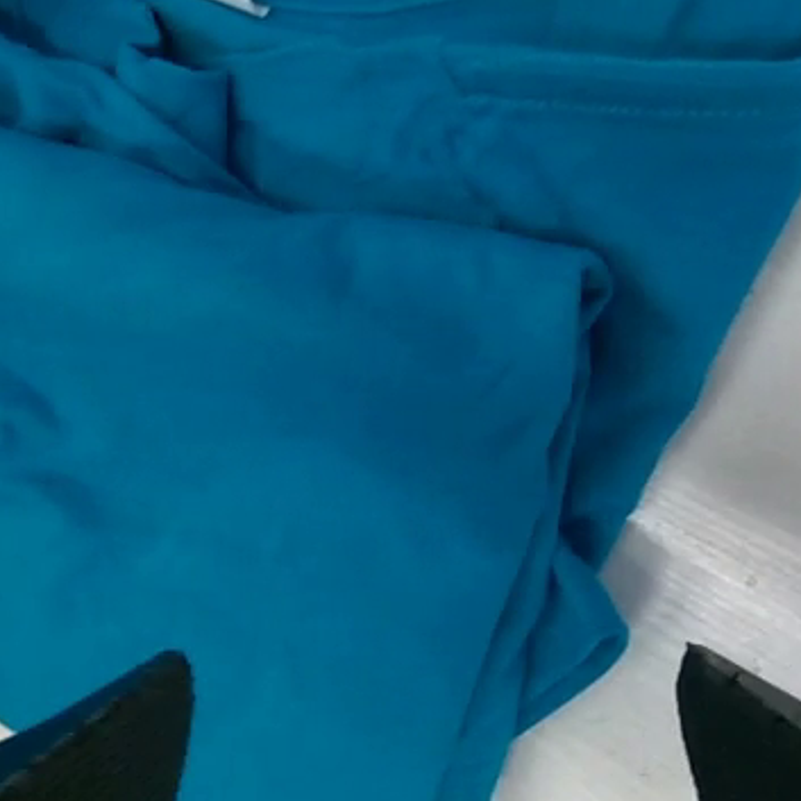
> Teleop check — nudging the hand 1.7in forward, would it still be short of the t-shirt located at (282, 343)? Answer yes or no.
Yes.
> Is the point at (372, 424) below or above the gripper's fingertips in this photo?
Above.
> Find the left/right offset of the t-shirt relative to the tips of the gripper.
Left by 1.3in.
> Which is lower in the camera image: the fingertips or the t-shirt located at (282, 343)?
The fingertips.
